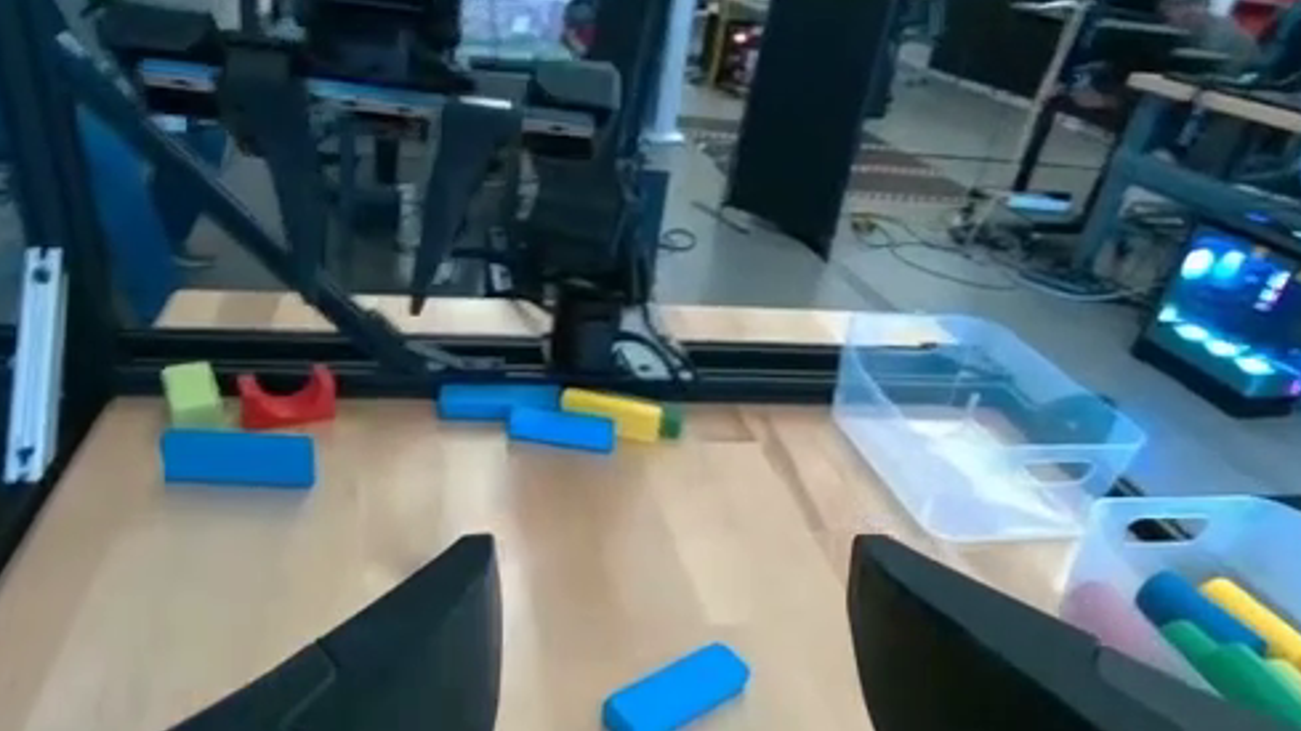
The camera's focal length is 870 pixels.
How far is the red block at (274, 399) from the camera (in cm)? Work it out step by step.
Real span ~ 6.3 cm
Endpoints: (240, 404), (332, 391)
Apparent span = sqrt((332 - 240)**2 + (404 - 391)**2) = 93 px
Distance from the camera = focal length * real span / apparent span = 870 * 6.3 / 93 = 58.9 cm
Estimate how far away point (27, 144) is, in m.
0.521
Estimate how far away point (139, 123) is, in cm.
54.4
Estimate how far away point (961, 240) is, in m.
4.018
